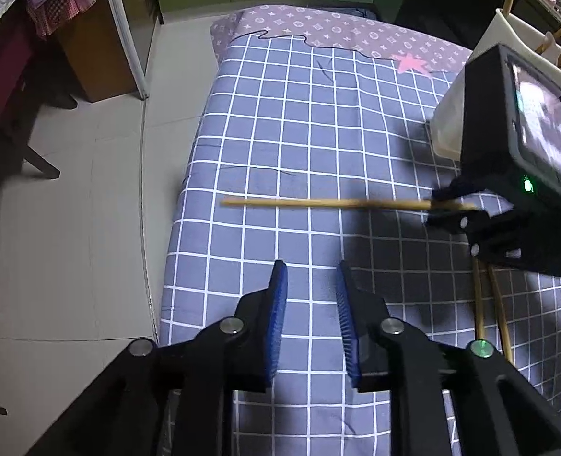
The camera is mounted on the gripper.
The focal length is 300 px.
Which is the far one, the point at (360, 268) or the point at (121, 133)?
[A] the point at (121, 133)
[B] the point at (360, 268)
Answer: [A]
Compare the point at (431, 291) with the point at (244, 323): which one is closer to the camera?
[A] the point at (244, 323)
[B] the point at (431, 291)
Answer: [A]
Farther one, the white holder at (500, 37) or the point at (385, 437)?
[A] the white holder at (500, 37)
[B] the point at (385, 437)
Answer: [B]
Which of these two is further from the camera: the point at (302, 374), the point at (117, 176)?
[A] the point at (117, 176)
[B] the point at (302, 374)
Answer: [A]
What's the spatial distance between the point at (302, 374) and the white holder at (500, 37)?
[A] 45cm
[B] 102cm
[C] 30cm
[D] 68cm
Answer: [C]
